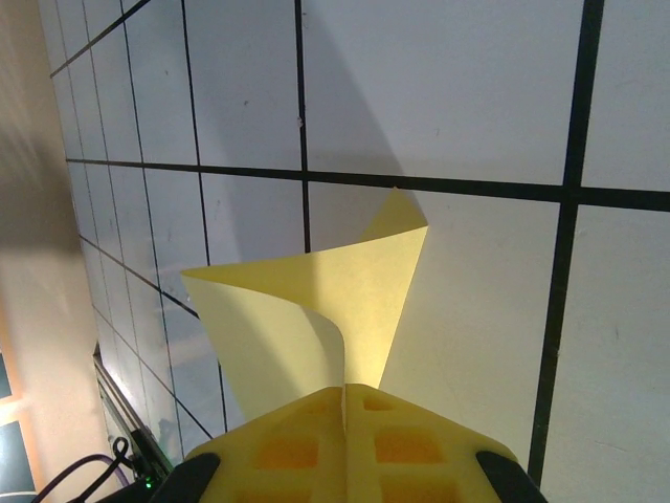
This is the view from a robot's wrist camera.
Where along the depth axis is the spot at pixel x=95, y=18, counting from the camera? 32.9cm
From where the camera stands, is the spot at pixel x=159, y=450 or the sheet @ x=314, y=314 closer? The sheet @ x=314, y=314
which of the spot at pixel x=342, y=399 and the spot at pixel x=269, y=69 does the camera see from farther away The spot at pixel x=269, y=69
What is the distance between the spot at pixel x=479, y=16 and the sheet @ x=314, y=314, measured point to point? 9.0cm
